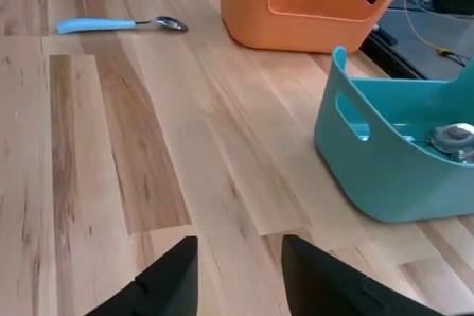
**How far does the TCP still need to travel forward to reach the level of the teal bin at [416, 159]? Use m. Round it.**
Roughly 0.11 m

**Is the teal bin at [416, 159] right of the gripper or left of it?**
Right

